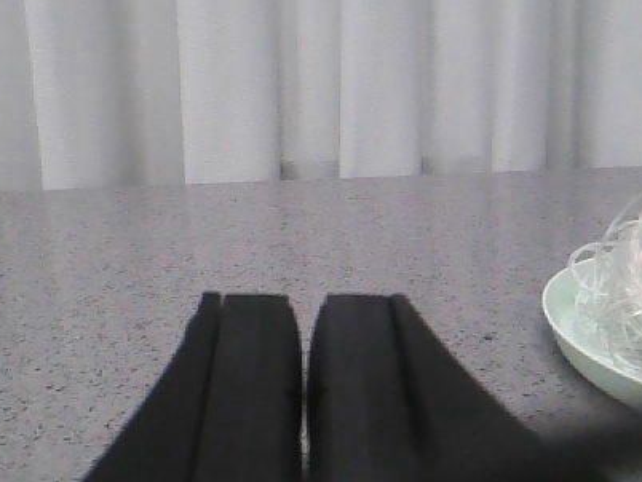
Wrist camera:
What's the range from the camera to the plate seen at (578, 331)? [m]
=> The plate seen at (578, 331) sits about 0.380 m away.
Could you estimate how far the surface at (307, 449) is from the camera? [m]
=> The camera is 0.090 m from the surface at (307, 449).
Checking: how far is the surface at (339, 339) from my camera right now? [m]
=> Depth: 0.103 m.
What's the distance to the surface at (408, 185) from the camera position? [m]
=> Somewhere near 0.708 m.
Which of the surface at (388, 442) and the surface at (90, 86) is at the front, depth-wise?
=> The surface at (388, 442) is closer to the camera.
Am I right that the surface at (291, 37) is closer to the camera than the surface at (614, 463), or not? (Y/N)
=> N
Judging from the image, how far is the surface at (614, 463) from the plate seen at (578, 331)? [m]
=> The distance is about 0.283 m.
How far would I have to move to get from the surface at (90, 86) to the surface at (408, 185) in a straight line? [m]
=> The distance is about 0.312 m.
